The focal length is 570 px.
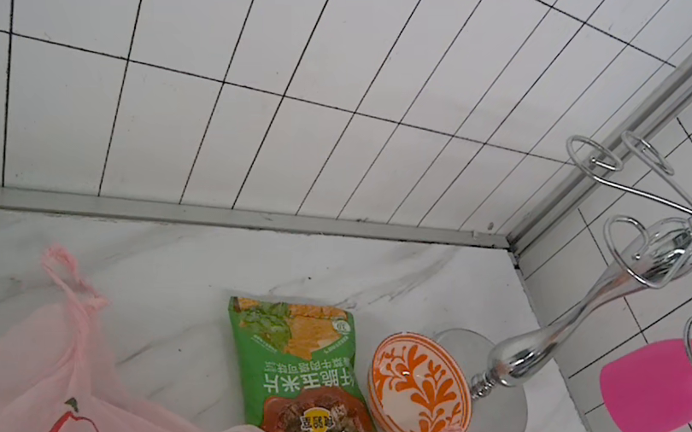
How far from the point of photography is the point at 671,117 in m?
0.73

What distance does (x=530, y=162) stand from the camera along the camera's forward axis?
0.77 m

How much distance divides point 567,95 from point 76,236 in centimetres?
53.7

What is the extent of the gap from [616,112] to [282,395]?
1.764ft

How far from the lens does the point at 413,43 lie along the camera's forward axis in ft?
1.86

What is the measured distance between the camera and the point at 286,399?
1.591ft

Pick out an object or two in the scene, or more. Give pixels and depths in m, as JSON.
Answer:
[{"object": "orange round disc", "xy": [419, 389], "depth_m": 0.571}, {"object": "green snack packet", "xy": [297, 375], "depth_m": 0.506}]

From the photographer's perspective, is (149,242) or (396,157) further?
(396,157)

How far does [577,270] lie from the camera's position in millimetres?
809

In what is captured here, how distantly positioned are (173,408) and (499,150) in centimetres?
47.9

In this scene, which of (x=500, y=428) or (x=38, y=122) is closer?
(x=38, y=122)

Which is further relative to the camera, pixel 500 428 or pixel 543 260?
pixel 543 260

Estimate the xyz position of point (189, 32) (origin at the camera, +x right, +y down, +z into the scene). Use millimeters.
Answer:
(-123, -131, 498)

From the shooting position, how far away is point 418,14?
0.55 meters

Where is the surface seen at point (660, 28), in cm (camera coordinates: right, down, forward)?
(33.8, -18.1, 64.5)

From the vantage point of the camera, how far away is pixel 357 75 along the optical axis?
1.894ft

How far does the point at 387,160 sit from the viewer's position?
0.68 meters

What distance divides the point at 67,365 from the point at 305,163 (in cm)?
32.0
